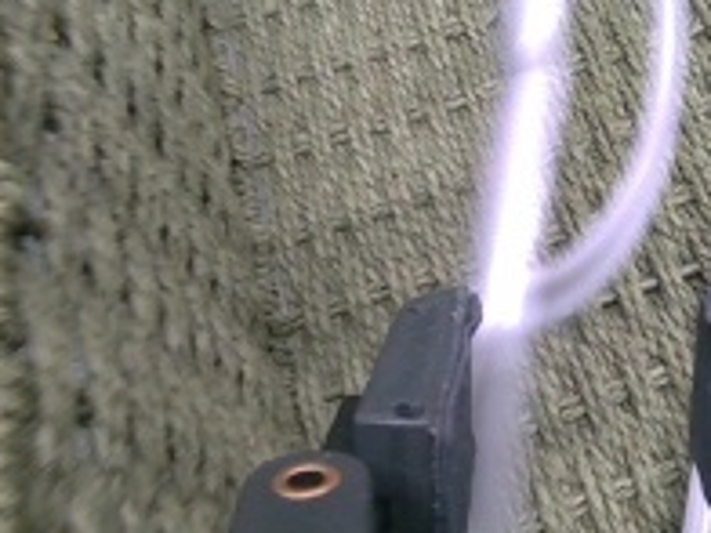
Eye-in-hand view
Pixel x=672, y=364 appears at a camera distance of 18.9 cm.
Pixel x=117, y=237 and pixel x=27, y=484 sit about 5.4 cm from each other.
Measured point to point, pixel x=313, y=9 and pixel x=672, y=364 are 16.0 cm apart.
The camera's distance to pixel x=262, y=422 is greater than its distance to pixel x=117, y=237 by 4.2 cm.
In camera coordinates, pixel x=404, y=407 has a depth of 7.8 cm.
